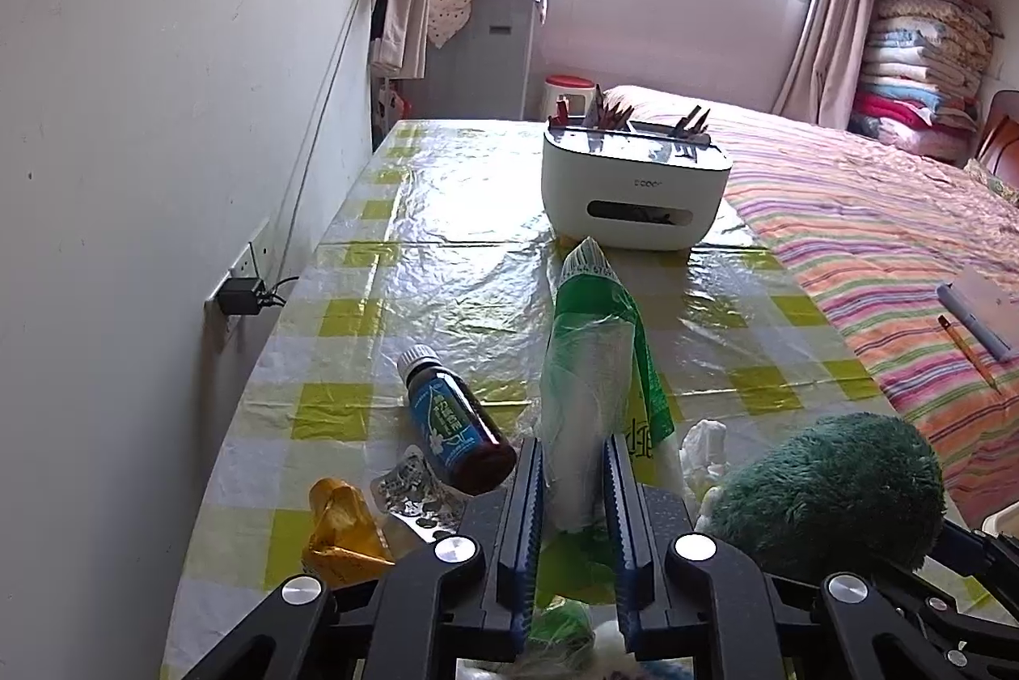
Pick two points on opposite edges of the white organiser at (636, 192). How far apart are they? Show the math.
Real size ≈ 19.6 cm
Edges: (540, 181), (722, 197)
Size in pixels = √((722 − 540)² + (197 − 181)²) = 183 px
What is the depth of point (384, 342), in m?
0.388
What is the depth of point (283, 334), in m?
0.375
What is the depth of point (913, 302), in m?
0.550
